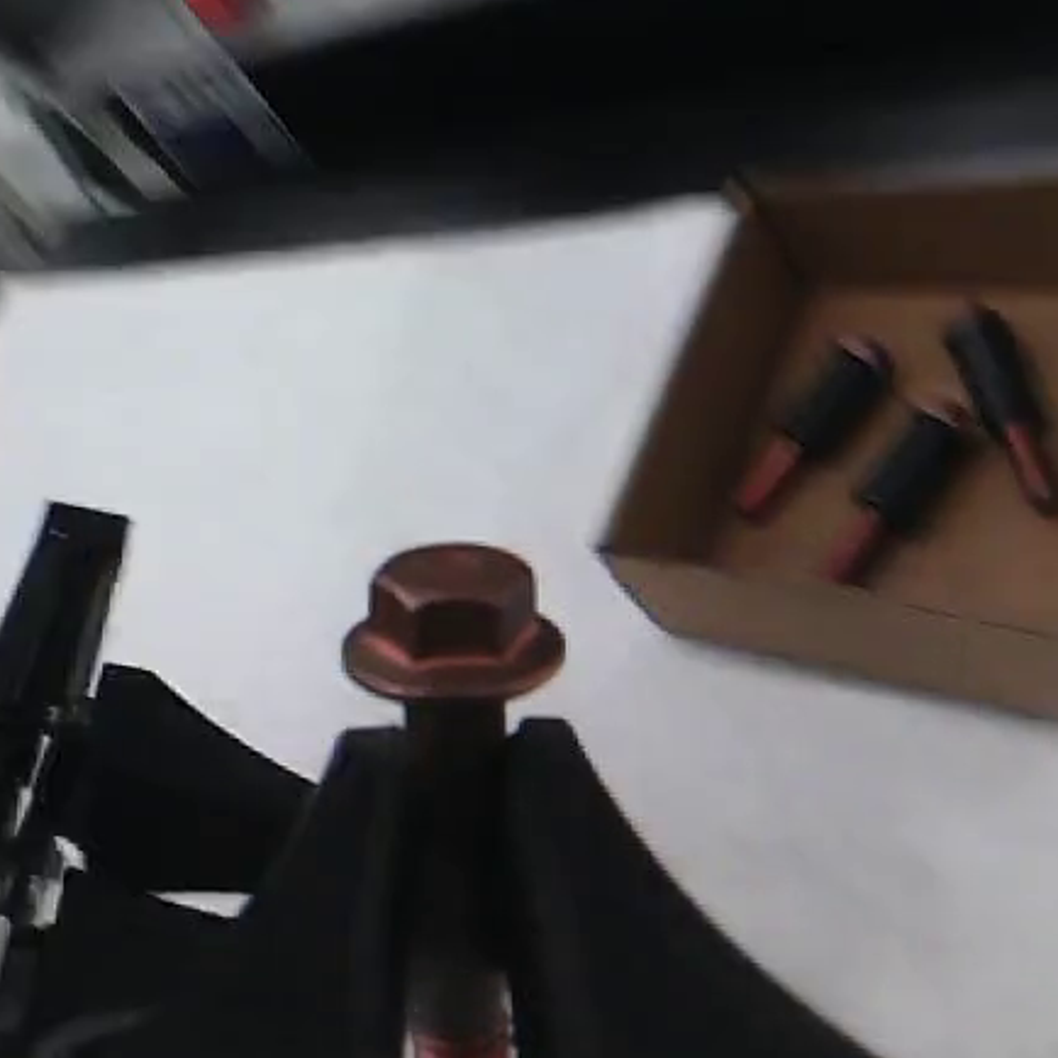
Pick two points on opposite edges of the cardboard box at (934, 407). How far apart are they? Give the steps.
Actual size: about 16.5 cm
Edge pixels: (875, 677), (984, 182)
Apparent size = sqrt((984 - 875)^2 + (677 - 182)^2) = 507 px
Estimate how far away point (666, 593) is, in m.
0.38
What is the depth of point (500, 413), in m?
0.51
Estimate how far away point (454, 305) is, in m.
0.57
